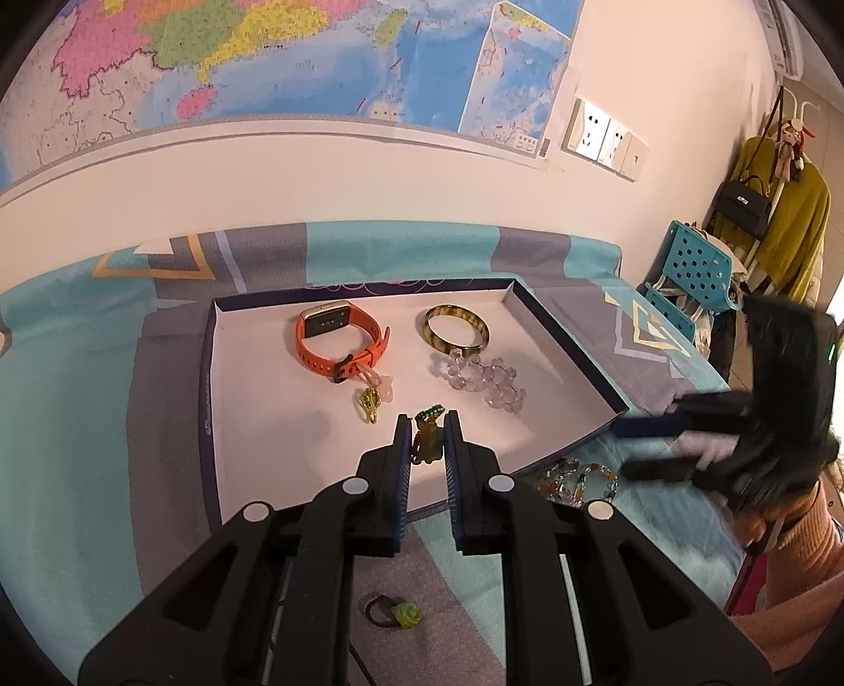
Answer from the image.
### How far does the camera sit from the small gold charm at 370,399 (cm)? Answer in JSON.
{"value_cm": 21.1}

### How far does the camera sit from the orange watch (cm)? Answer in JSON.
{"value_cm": 23.8}

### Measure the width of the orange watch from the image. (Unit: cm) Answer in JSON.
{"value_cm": 6.8}

